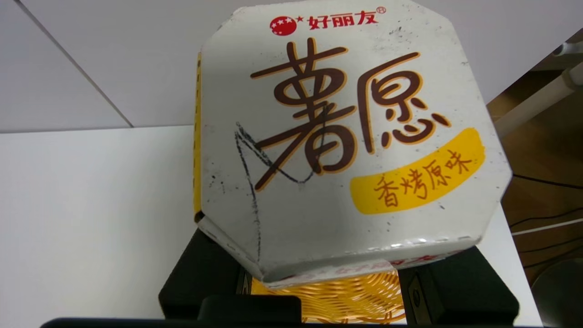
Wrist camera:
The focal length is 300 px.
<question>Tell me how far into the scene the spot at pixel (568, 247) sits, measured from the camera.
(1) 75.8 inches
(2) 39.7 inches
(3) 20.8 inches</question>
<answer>(2)</answer>
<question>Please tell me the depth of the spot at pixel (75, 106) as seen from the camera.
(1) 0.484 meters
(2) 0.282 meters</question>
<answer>(2)</answer>
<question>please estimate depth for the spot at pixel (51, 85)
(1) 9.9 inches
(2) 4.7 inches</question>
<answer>(1)</answer>
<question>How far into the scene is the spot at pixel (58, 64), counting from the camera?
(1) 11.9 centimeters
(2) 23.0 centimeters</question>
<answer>(2)</answer>
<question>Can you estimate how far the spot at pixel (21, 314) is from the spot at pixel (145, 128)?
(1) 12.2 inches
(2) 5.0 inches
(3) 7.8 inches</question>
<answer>(3)</answer>
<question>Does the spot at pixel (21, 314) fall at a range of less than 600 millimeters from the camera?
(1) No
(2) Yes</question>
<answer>(2)</answer>
